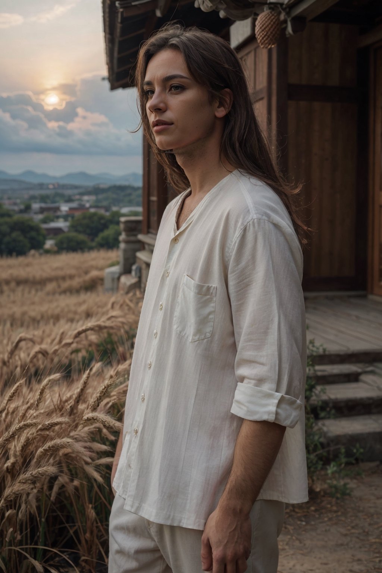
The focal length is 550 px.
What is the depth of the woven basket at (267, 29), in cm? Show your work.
Endpoints: (267, 9), (267, 49)
Real span ≈ 30.9 cm
Span in the image = 49 - 9 = 40 px
Depth = focal length * real span / span in the image = 550 * 30.9 / 40 = 424.9 cm
